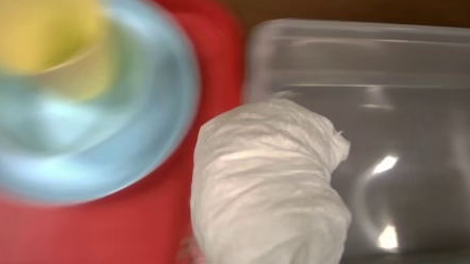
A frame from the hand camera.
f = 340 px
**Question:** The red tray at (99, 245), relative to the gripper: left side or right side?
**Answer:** left

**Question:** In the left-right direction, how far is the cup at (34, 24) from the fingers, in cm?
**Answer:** left: 15 centimeters

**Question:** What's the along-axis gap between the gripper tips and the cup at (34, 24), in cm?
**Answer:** 14 centimeters

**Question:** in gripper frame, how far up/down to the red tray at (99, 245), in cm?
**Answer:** down: 14 centimeters

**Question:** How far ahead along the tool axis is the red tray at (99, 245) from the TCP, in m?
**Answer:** 0.12 meters

